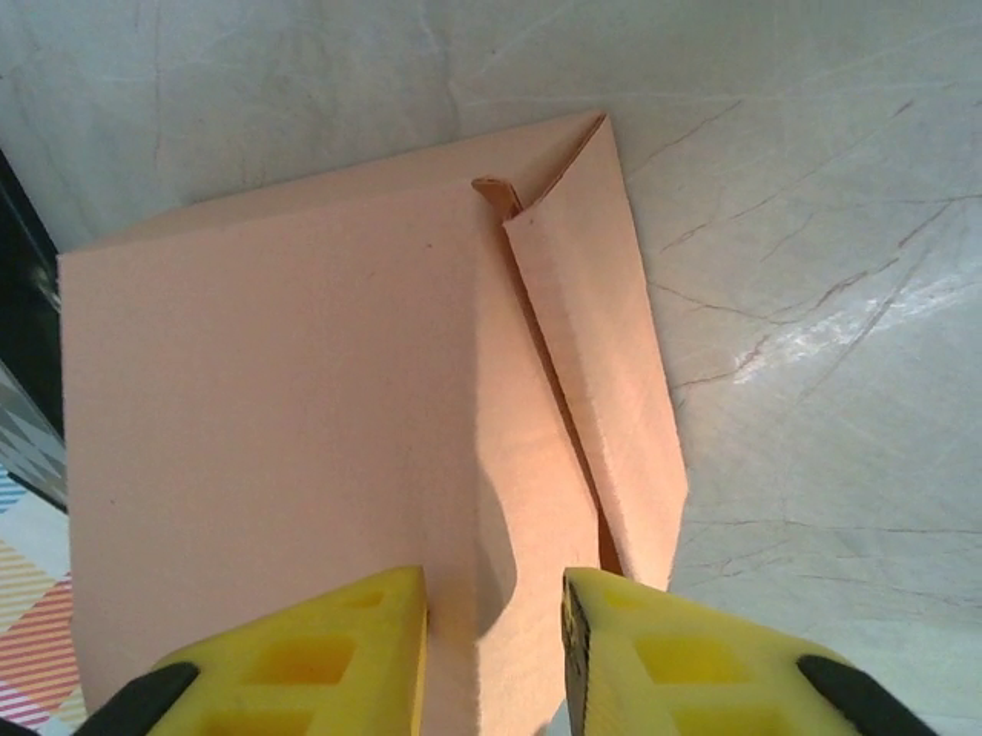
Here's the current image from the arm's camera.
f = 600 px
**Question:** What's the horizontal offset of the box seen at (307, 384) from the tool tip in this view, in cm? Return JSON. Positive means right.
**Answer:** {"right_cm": -3.3}

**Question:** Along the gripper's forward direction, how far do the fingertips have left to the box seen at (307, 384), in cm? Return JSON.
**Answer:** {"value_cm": 2.7}

